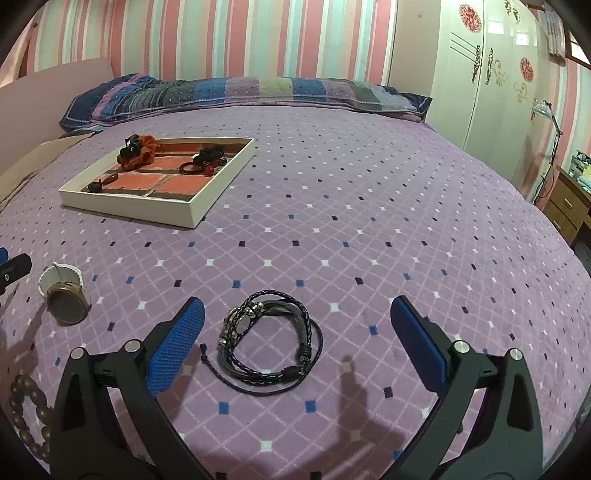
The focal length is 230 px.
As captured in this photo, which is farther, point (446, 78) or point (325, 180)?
point (446, 78)

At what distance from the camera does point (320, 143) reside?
1.672ft

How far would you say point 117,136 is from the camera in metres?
0.595

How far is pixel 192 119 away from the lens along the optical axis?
71.0 centimetres

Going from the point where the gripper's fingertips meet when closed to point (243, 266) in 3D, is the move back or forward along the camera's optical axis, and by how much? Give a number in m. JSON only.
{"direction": "forward", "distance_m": 0.070}

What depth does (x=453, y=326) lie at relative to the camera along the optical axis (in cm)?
15.5

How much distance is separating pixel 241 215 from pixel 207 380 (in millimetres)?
187

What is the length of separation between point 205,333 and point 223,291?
0.041 meters

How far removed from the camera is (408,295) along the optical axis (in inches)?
7.27

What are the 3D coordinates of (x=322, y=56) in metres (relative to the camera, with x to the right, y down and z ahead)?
(0.202, -1.313, 1.292)

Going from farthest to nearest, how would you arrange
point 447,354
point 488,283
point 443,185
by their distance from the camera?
point 443,185 → point 488,283 → point 447,354

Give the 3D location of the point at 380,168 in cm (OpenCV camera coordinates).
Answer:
(16.9, -13.1, 41.7)

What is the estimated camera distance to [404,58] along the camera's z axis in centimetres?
112.0

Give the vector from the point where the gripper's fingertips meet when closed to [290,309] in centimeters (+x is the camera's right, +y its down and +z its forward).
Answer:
(-0.4, 1.8, 3.0)

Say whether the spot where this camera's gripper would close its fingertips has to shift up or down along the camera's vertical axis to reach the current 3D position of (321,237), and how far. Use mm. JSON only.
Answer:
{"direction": "up", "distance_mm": 34}

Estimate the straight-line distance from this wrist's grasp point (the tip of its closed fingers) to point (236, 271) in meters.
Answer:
0.083

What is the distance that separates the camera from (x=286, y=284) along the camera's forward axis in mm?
188

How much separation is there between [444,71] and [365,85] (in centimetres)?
53.9

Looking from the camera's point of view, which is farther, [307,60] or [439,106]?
[307,60]

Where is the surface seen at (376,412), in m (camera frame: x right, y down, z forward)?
(0.052, 0.114, 0.107)

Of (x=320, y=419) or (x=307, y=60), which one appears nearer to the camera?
(x=320, y=419)

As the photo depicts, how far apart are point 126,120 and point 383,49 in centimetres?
183.1

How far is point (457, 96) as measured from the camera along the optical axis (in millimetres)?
957

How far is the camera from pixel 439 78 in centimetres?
90.0

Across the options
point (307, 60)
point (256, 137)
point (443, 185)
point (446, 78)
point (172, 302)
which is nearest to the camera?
point (172, 302)

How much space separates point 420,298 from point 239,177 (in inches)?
11.71

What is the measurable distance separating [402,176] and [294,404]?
0.421 metres
